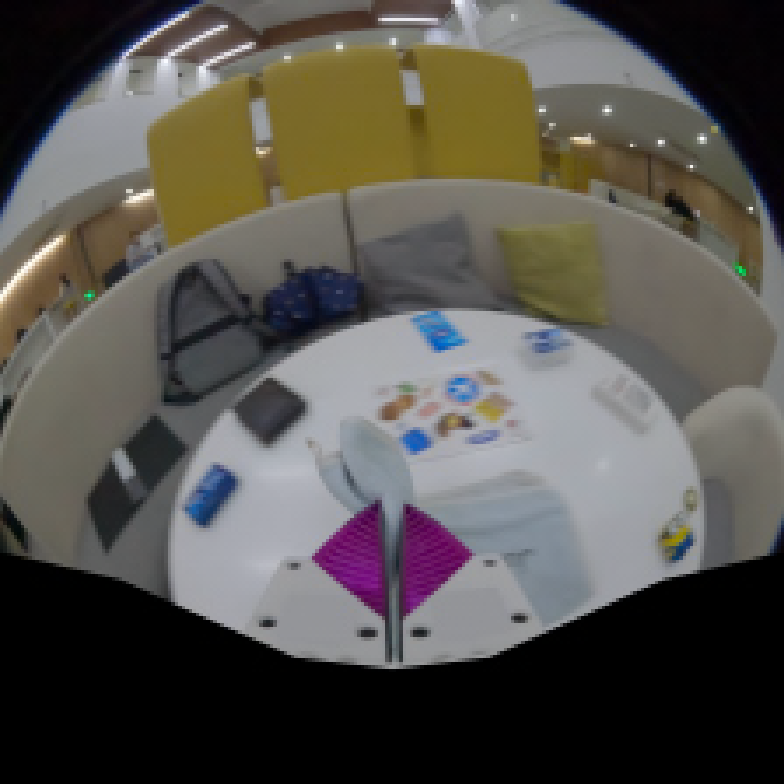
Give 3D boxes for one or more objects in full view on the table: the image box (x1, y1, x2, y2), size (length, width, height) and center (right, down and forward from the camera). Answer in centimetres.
blue snack packet: [186, 466, 238, 525]; [8.8, 4.4, 2.4]; [-25.3, 14.8, 35.9] cm

